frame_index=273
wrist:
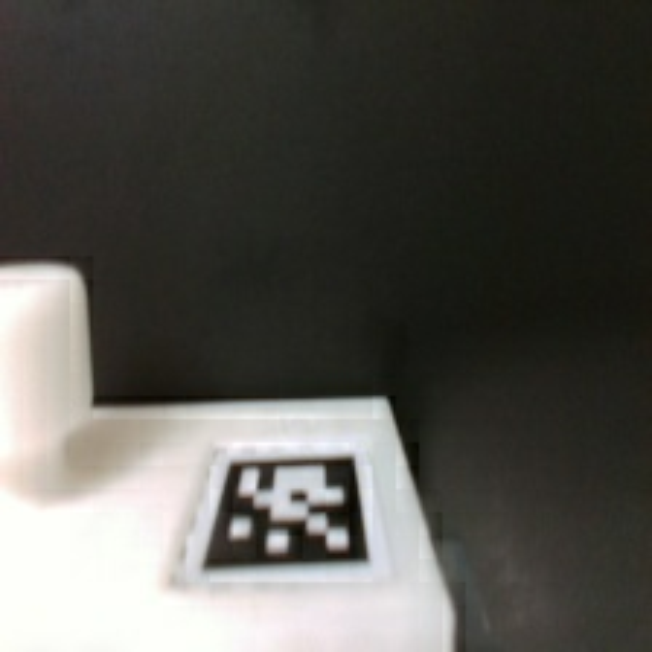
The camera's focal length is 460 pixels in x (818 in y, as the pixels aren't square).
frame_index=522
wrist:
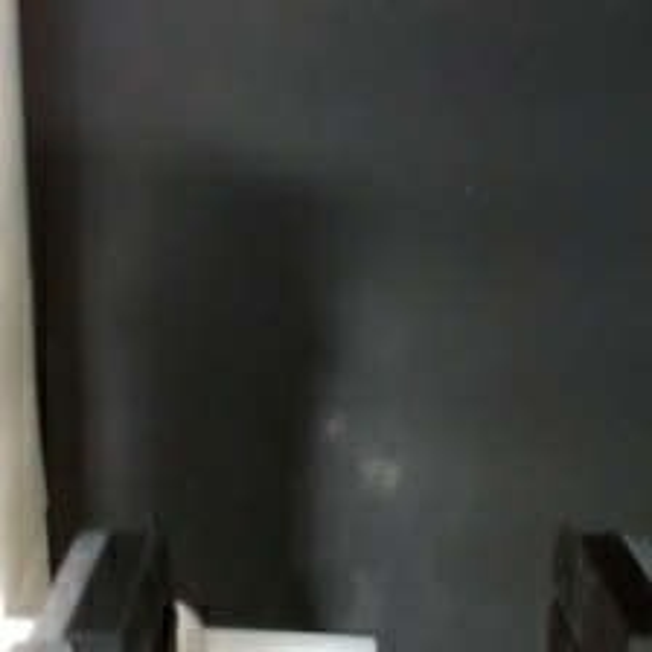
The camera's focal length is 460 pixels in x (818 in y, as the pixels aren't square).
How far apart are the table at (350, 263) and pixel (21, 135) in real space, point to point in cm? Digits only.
10.4
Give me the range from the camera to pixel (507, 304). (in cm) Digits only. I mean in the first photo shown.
9.3
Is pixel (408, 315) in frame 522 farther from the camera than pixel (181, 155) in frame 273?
yes
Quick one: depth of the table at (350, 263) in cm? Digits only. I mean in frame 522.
15.9
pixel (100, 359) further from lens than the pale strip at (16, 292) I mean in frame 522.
yes
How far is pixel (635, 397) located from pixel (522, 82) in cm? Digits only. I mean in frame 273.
4.5
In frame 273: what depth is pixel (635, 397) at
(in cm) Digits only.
9.7
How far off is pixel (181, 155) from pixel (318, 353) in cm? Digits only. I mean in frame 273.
3.4
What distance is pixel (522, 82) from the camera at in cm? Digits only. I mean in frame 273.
8.8
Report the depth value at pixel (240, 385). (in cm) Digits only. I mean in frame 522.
16.5
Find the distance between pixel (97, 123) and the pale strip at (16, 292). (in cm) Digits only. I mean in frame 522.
3.6
